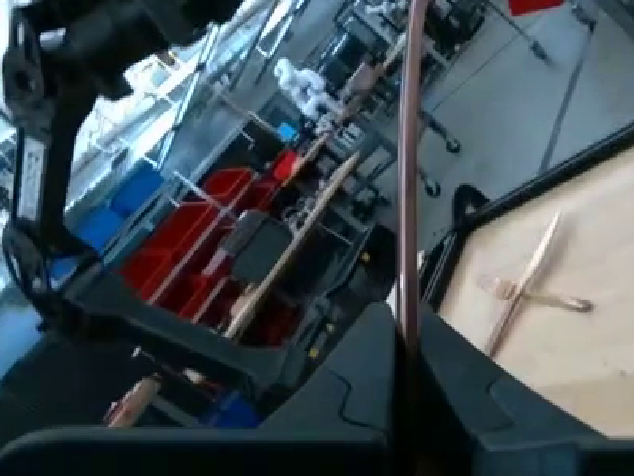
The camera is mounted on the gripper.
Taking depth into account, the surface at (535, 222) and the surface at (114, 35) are 0.51 m apart.
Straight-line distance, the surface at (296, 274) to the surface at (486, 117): 2.02 m.
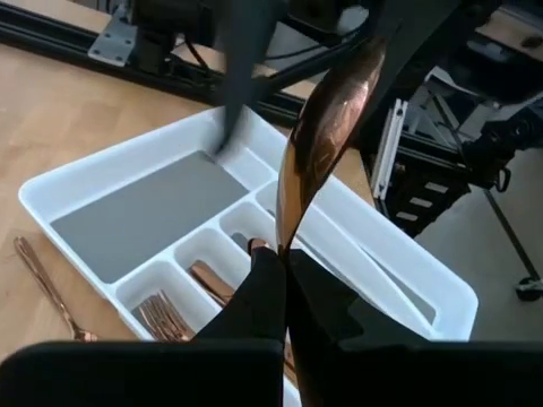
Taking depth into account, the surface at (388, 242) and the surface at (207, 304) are 0.25 m apart.
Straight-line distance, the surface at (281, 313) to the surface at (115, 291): 0.24 m.
